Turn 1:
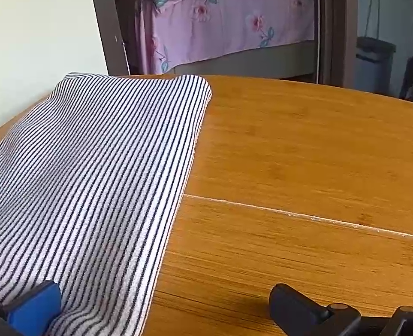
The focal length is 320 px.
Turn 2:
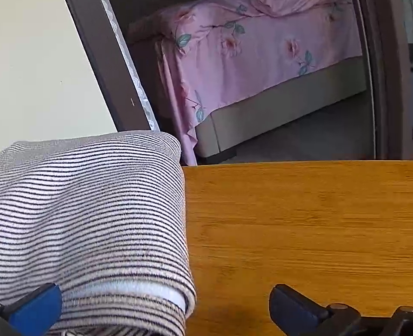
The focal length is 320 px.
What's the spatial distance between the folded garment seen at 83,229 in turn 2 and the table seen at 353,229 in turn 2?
About 169 mm
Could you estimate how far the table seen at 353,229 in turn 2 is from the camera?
About 195 mm
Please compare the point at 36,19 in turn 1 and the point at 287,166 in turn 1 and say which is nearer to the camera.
The point at 287,166 in turn 1
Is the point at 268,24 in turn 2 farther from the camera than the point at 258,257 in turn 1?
Yes
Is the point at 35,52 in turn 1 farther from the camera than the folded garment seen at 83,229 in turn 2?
Yes
